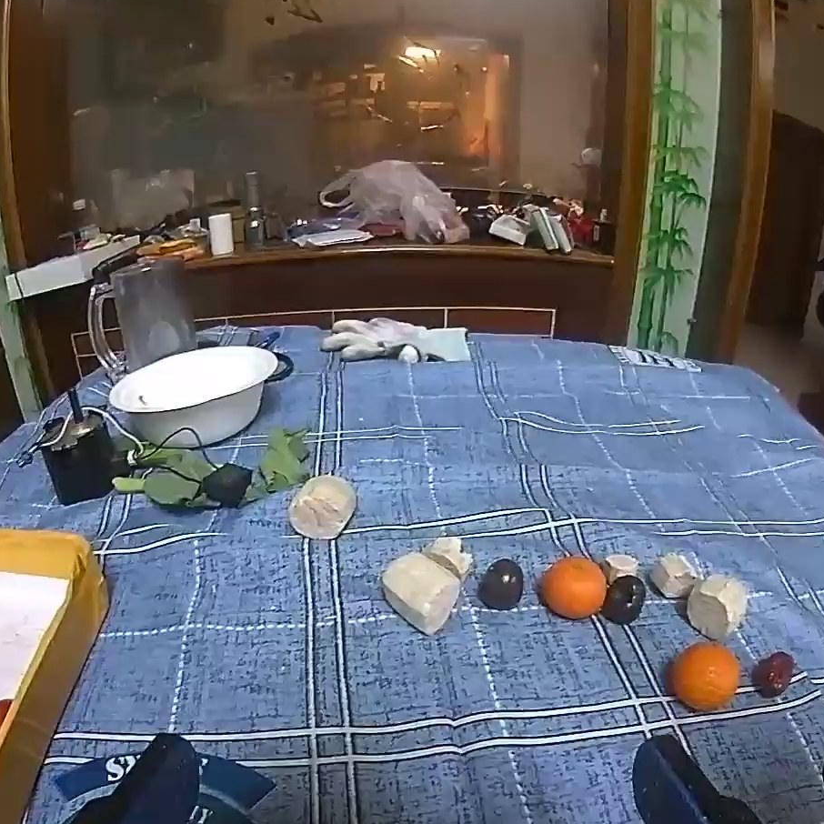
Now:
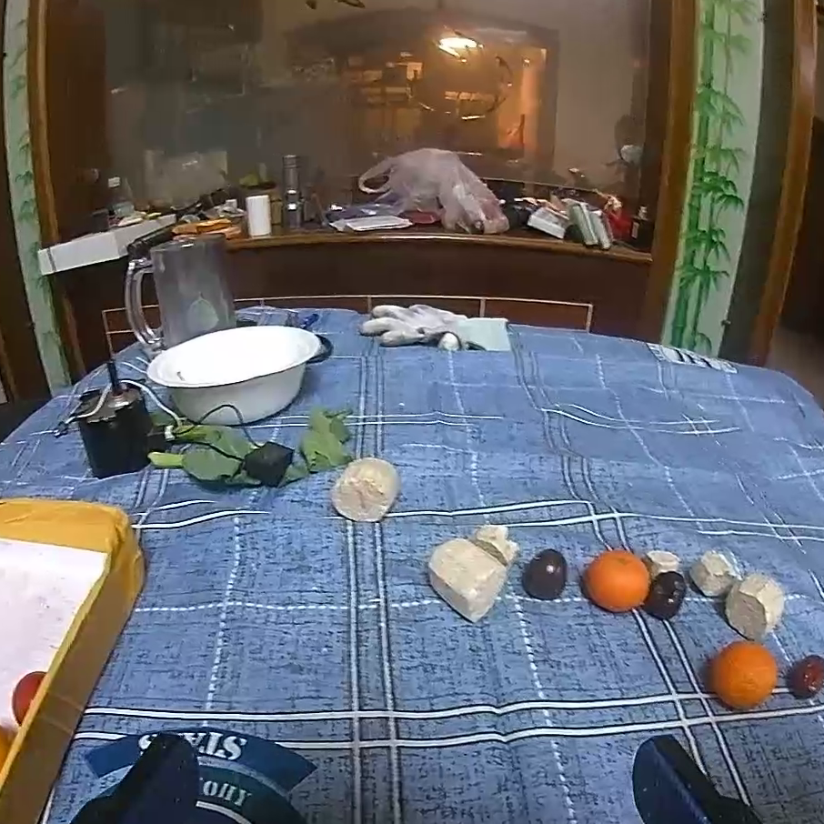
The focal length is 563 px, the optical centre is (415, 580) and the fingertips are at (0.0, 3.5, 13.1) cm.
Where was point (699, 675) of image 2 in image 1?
[660, 678]
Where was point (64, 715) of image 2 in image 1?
[32, 740]
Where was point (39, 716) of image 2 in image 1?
[8, 742]
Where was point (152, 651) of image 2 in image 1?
[117, 676]
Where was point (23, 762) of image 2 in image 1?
out of view
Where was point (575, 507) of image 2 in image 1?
[532, 515]
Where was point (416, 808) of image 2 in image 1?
[373, 823]
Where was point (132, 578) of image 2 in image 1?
[96, 604]
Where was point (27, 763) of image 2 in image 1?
out of view
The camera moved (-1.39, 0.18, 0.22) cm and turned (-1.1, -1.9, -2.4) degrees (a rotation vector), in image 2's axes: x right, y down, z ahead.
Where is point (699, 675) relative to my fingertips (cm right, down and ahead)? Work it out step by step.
Same point in image 1: (660, 678)
Lens distortion: too large to triangulate
Estimated depth ≈ 26.3 cm
Right of the camera ≈ 14.7 cm
Down from the camera ≈ 4.9 cm
Offset = (right, down, depth) - fingertips = (14.7, 4.9, 26.3) - (0.0, 3.5, 13.1) = (14.7, 1.4, 13.2) cm
Would the fingertips close on that exact spot? no
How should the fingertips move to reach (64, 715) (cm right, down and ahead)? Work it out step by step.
Same point in image 1: (32, 740)
Lens distortion: too large to triangulate
Estimated depth ≈ 21.1 cm
Right of the camera ≈ -15.7 cm
Down from the camera ≈ 6.0 cm
Offset = (right, down, depth) - fingertips = (-15.7, 6.0, 21.1) - (0.0, 3.5, 13.1) = (-15.7, 2.5, 8.0) cm
Would the fingertips close on that exact spot? no
